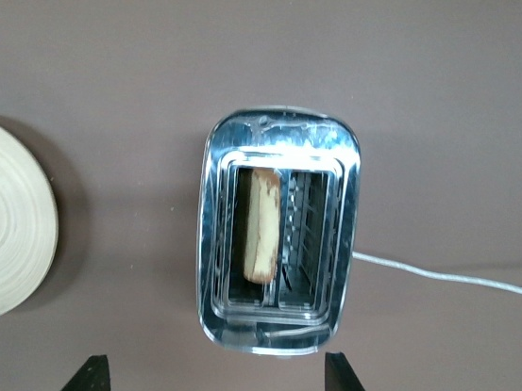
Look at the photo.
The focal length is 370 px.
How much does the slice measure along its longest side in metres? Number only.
0.11
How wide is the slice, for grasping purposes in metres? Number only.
0.03
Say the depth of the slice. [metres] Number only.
0.35
